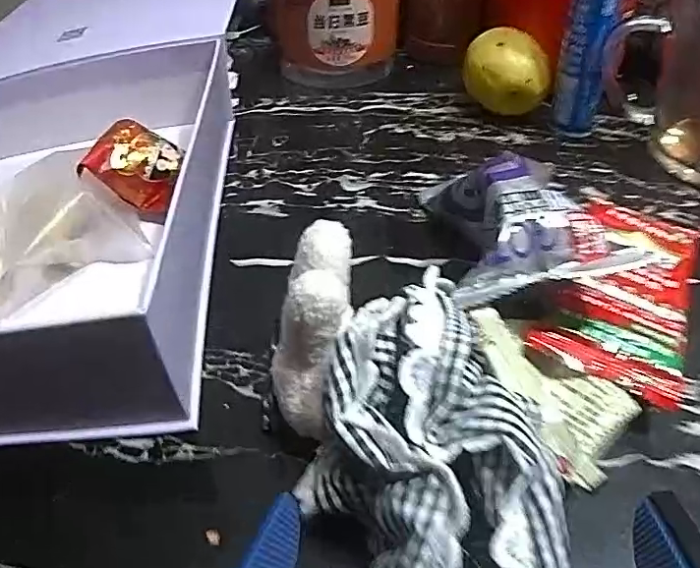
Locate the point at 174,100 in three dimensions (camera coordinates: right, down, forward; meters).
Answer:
(-0.110, -0.112, 0.348)

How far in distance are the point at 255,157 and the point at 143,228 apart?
0.080 meters

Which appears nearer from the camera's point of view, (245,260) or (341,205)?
(245,260)

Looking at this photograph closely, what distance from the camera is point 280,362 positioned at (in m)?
0.179

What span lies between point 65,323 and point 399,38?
1.139ft

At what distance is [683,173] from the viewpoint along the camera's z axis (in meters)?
0.311

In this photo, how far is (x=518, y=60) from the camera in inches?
12.92

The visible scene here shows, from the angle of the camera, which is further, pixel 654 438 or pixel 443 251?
pixel 443 251

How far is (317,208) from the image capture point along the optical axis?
0.977 ft

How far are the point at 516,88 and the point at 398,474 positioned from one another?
266 millimetres

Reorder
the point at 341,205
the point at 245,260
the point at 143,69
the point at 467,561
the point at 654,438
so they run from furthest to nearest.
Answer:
the point at 143,69
the point at 341,205
the point at 245,260
the point at 654,438
the point at 467,561

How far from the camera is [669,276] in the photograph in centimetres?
23.6

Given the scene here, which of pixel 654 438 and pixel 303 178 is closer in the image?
pixel 654 438

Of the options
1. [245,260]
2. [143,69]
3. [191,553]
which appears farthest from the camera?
[143,69]

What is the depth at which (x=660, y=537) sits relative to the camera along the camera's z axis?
0.089 meters

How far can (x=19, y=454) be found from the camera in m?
0.201

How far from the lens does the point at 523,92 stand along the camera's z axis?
335 mm

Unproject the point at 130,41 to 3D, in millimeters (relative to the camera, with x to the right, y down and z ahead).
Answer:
(-138, -147, 330)

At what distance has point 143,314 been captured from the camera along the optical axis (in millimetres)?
170

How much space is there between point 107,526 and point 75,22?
0.349 m

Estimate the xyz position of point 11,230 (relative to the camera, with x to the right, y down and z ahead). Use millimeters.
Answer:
(-164, -28, 257)

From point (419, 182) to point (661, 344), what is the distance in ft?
0.514

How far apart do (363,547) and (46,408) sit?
0.122 meters
